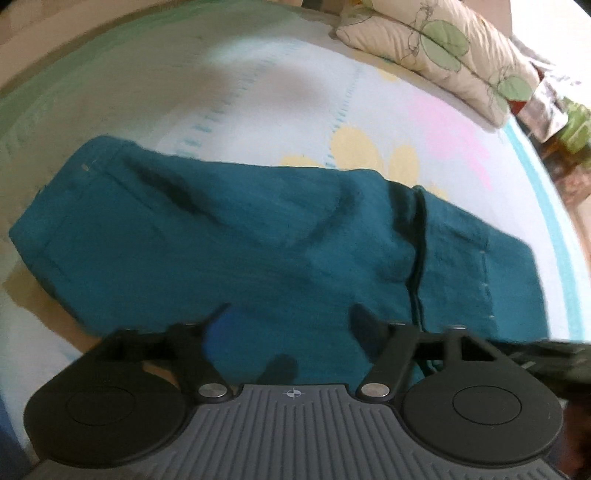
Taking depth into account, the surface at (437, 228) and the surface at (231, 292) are 21.8 centimetres apart.
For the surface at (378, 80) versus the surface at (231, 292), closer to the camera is the surface at (231, 292).
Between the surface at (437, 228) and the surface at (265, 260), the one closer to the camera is the surface at (265, 260).
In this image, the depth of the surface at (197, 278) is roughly 20.1 centimetres.
